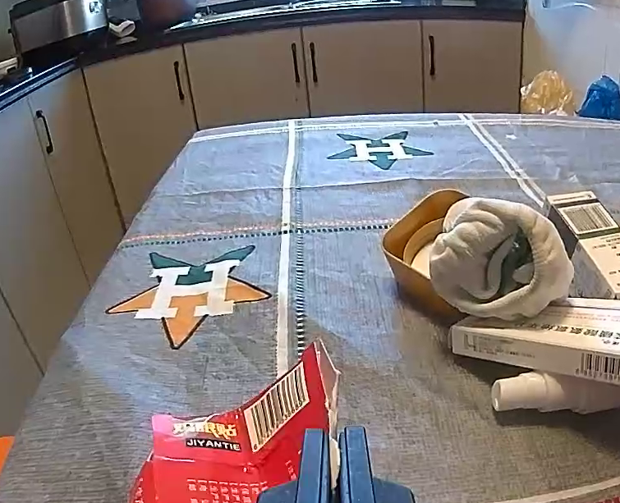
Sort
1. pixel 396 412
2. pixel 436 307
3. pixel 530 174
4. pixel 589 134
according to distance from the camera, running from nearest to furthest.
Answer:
pixel 396 412
pixel 436 307
pixel 530 174
pixel 589 134

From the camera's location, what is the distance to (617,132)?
55.0cm

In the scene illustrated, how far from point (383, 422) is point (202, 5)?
207.0cm

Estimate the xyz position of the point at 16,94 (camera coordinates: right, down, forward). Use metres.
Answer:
(-0.758, -0.426, 1.108)

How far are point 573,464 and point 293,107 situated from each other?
150.5 cm

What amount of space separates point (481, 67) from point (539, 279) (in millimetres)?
1495

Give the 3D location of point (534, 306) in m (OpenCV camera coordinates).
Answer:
(0.100, 0.023, 0.209)

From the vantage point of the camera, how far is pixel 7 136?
107.3 centimetres

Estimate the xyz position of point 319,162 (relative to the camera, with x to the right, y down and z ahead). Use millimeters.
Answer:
(8, -88, 489)

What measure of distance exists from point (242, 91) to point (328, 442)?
5.104ft

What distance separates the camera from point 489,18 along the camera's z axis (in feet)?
4.626

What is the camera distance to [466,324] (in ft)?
0.766

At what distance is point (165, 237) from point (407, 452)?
0.256 metres

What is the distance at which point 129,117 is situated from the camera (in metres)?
1.577

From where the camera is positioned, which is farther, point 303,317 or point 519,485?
point 303,317

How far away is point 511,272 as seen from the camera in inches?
8.47

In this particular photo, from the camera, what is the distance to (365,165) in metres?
0.474

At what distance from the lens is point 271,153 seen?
52.0 cm

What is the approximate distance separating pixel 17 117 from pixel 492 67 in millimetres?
1402

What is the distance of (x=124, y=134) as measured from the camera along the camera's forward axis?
1604 mm

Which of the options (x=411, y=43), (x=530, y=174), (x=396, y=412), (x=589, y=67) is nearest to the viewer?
(x=396, y=412)

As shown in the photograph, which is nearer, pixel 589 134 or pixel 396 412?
pixel 396 412
